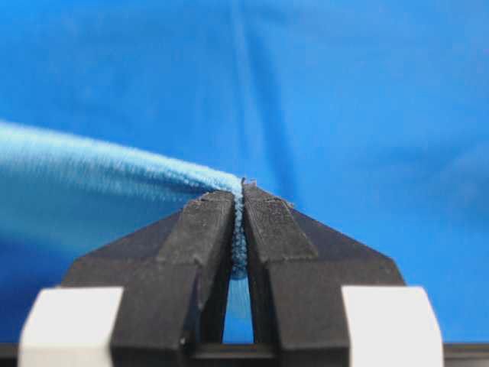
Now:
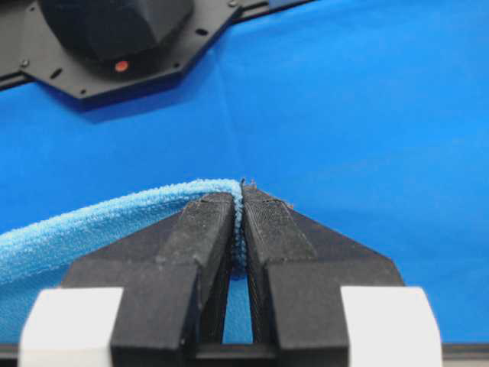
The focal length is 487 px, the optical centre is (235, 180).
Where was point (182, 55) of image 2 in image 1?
out of view
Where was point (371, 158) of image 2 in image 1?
out of view
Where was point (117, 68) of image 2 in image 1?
out of view
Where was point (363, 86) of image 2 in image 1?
out of view
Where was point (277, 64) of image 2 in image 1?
out of view
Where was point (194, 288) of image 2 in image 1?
on the gripper
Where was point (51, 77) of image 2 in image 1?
out of view
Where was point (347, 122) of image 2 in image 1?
out of view
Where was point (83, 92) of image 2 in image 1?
out of view
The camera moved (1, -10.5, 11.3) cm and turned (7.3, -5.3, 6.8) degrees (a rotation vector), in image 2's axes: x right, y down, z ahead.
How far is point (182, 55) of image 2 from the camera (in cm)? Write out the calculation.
Match in image 1: out of view, so can't triangulate
Depth: about 33.1 cm
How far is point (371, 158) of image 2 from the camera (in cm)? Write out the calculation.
Match in image 1: out of view, so can't triangulate
Depth: about 27.1 cm
